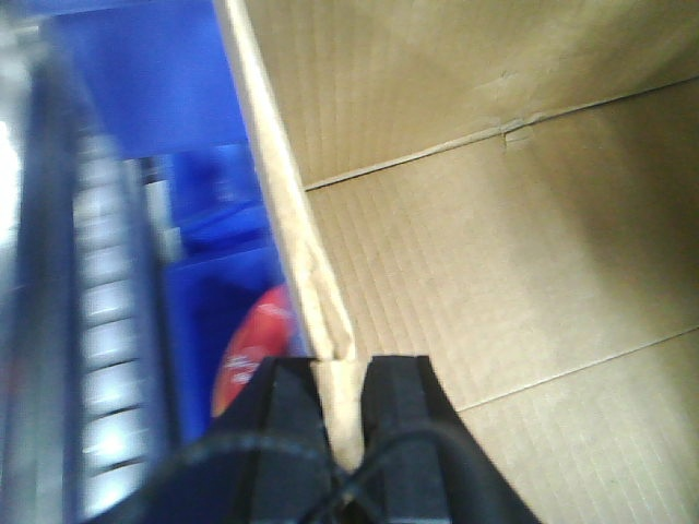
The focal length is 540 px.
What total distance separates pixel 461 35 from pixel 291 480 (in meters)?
0.217

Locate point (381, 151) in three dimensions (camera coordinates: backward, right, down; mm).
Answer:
(-309, 26, -50)

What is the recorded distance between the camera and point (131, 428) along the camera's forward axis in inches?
14.59

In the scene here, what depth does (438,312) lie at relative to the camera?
0.974 feet

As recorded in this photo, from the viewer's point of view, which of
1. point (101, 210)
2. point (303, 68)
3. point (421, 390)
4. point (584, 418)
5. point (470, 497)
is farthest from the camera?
point (101, 210)

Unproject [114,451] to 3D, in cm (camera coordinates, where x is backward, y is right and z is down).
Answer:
(-36.4, -14.9, 14.3)

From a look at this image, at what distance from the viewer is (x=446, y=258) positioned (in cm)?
31.1

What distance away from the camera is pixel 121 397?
0.381 m

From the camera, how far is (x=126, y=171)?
19.90 inches

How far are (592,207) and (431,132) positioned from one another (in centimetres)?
11.4

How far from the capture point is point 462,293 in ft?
0.988

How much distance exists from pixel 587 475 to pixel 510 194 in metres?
0.159

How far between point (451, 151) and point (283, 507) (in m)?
0.289

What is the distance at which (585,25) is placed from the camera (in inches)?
10.54

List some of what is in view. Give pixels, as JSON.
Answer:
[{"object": "red packet", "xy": [253, 343]}]

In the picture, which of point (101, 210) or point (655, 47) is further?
point (101, 210)

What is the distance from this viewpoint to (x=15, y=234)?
40.0cm

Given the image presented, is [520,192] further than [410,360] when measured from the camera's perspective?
Yes
